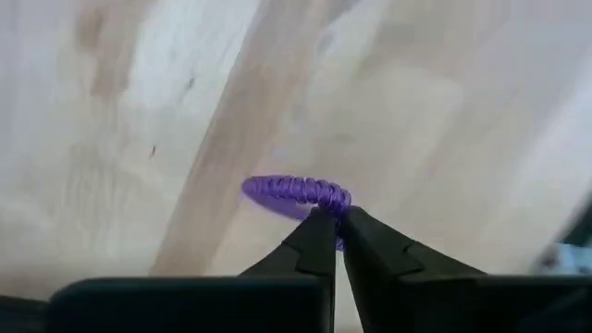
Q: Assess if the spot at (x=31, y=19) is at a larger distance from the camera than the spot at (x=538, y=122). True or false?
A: false
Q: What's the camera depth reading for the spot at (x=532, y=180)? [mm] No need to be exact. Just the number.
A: 125
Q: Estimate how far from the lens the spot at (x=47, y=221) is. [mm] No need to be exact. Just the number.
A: 102
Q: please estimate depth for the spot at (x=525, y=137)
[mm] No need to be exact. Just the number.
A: 121
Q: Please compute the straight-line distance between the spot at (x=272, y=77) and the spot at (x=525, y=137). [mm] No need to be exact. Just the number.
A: 105
